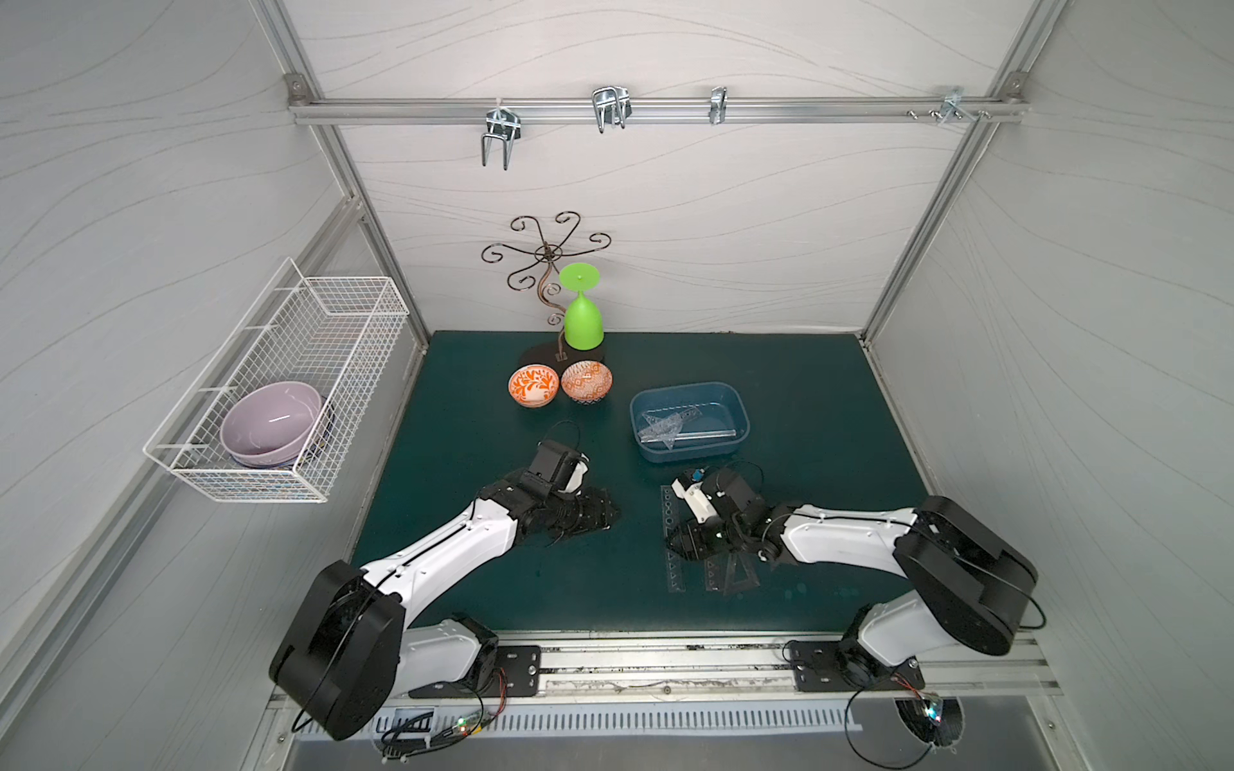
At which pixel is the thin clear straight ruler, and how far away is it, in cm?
(667, 435), 102.4 cm
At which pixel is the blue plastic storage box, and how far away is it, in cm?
(676, 422), 105.2 cm
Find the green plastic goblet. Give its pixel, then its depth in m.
(583, 326), 0.940 m
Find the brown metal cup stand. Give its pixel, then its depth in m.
(556, 353), 1.155 m
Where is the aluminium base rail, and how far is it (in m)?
(718, 669), 0.768 m
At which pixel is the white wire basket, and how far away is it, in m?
(317, 351), 0.770 m
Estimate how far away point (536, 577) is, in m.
0.85
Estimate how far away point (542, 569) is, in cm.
85.4
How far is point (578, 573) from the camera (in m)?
0.85
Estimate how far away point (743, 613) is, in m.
0.82
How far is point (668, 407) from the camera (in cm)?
108.4
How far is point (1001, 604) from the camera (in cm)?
44.2
